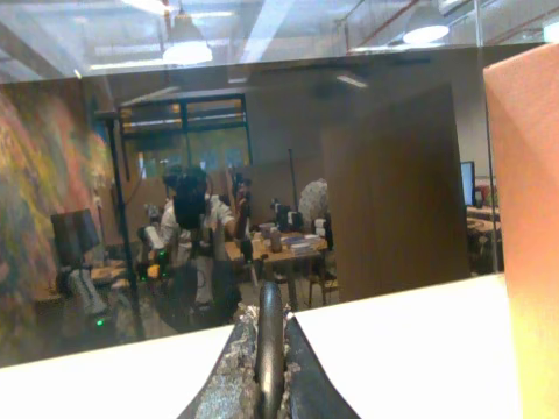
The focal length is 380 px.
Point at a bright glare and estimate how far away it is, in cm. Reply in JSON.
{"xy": [429, 34], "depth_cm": 75.9}
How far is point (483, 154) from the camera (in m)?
0.75
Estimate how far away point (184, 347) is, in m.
0.63
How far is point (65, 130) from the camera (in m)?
0.65
